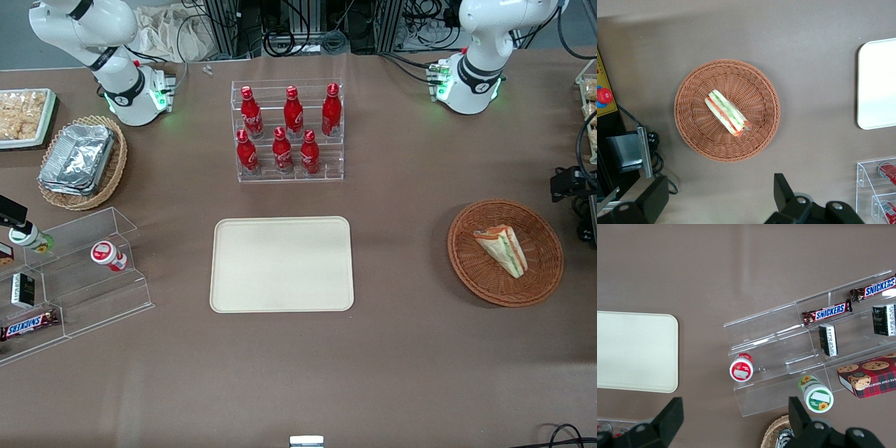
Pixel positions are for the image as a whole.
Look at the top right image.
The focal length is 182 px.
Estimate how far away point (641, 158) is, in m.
0.534
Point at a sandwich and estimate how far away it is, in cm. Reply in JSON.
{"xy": [728, 113], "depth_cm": 46.1}
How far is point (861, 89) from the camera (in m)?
0.550
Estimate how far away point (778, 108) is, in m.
0.504
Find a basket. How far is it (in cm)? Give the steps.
Pixel: (692, 135)
Endpoints: (674, 110), (780, 110)
Span in pixels = 780 - 674 = 106 px
Physical span: about 29.2 cm
Distance from the camera = focal length * physical span / span in pixels = 182 * 29.2 / 106 = 50.1 cm
